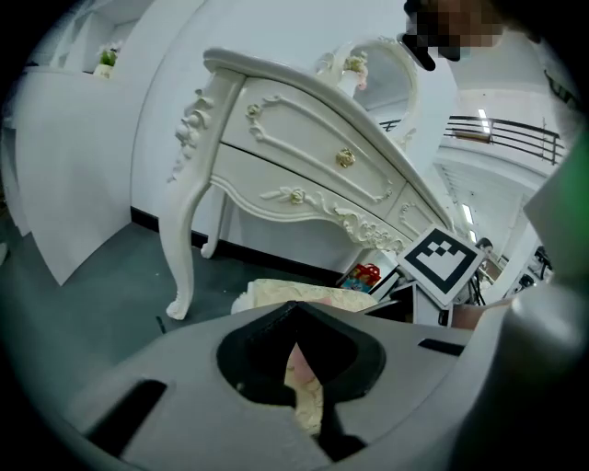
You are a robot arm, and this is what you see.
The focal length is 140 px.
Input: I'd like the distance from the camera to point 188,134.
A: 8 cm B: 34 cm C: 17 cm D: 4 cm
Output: C
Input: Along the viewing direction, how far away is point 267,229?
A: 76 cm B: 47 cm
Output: A
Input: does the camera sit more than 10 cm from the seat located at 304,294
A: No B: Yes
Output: B
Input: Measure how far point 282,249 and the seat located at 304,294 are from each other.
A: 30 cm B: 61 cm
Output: B
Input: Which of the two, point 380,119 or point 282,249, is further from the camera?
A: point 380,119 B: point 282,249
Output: A
